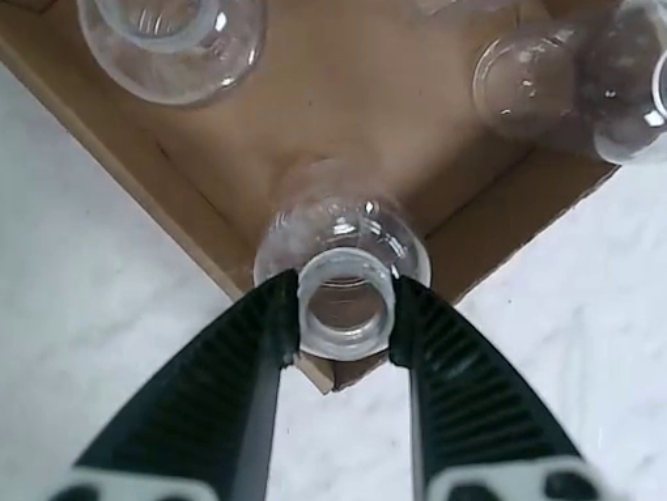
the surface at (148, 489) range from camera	7.8cm.
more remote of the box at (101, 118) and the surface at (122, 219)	The surface at (122, 219).
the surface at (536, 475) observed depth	7.9cm.
